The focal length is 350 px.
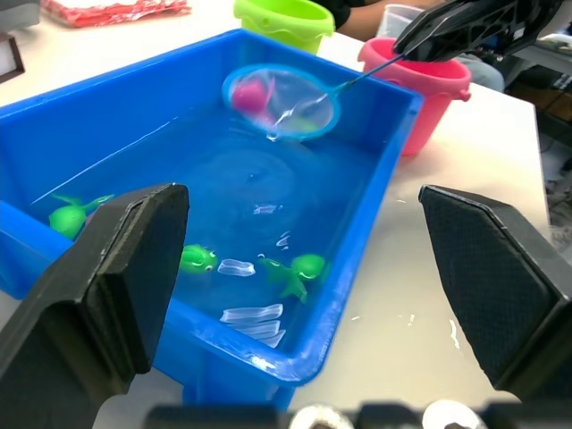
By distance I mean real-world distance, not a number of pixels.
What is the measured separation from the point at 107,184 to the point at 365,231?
0.171 meters

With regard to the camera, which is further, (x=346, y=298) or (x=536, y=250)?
(x=346, y=298)

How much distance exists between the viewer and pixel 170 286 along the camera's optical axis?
84mm

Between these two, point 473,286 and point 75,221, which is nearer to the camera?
point 473,286

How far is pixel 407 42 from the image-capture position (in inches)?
9.54

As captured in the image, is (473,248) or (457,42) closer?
(473,248)

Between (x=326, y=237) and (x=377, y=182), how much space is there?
6.3 cm

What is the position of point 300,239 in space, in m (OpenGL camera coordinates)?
(0.011, -0.017, -0.235)

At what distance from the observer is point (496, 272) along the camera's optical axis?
0.218ft

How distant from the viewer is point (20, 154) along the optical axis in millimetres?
181

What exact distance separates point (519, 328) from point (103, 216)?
0.079 metres

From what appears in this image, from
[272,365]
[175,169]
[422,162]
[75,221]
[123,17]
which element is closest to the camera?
[272,365]

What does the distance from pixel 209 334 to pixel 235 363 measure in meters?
0.012

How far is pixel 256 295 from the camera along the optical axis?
0.194 metres

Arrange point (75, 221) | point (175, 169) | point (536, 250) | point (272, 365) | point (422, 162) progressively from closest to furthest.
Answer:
point (536, 250), point (272, 365), point (75, 221), point (175, 169), point (422, 162)

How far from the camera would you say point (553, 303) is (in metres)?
0.055

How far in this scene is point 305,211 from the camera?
0.260 metres

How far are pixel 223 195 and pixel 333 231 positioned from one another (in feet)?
0.276

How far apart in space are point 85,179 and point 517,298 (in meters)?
0.239

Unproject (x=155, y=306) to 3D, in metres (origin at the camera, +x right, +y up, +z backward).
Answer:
(-0.026, -0.019, -0.072)

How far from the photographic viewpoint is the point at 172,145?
0.286 m

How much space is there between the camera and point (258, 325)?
0.183m

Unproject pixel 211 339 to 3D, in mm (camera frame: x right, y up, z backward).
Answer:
(-23, -39, -109)
